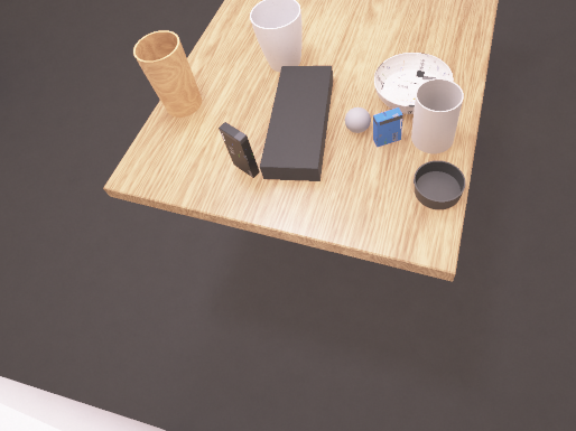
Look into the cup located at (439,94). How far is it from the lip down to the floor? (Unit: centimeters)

9.6

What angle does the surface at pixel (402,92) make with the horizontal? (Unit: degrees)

0

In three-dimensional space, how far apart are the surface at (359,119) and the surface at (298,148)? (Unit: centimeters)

11.0

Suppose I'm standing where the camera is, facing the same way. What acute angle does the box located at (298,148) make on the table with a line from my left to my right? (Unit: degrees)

82

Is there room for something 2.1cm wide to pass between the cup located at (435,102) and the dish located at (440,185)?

Yes

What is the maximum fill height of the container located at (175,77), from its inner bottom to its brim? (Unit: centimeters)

13.6

